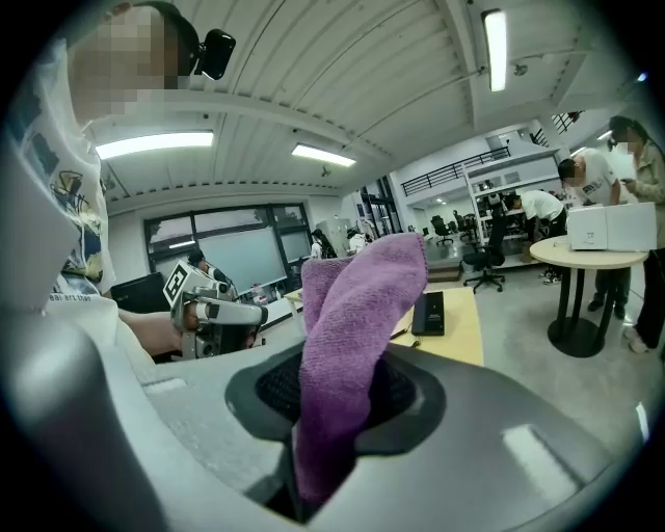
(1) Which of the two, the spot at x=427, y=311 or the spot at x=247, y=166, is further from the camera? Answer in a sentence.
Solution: Of the spot at x=427, y=311 and the spot at x=247, y=166, the one farther from the camera is the spot at x=247, y=166.
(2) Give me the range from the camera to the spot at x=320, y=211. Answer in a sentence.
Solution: From the viewpoint of this photo, the spot at x=320, y=211 is 3.9m away.
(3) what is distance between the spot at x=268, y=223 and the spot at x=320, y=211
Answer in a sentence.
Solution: The segment joining the spot at x=268, y=223 and the spot at x=320, y=211 has a length of 1.4m.
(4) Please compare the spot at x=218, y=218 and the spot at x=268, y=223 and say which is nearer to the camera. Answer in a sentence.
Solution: Checking the spot at x=218, y=218 against the spot at x=268, y=223, the one with less depth is the spot at x=218, y=218.
